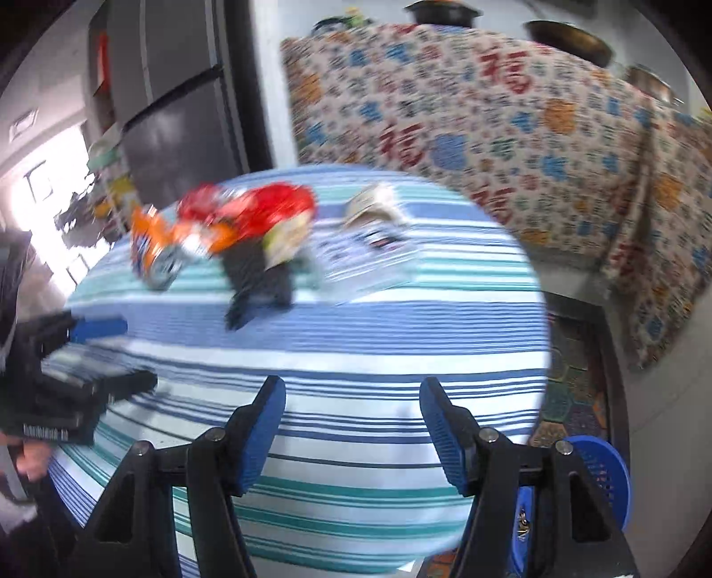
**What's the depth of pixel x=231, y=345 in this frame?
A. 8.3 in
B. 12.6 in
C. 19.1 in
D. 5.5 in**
A

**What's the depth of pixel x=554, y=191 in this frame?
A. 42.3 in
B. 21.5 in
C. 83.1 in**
B

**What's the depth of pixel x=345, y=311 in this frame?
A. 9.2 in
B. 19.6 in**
A

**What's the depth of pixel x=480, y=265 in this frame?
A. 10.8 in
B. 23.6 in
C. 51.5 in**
A

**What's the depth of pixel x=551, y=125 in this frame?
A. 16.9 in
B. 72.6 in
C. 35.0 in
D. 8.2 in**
A

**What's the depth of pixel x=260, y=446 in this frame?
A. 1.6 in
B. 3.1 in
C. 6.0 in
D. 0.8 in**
B

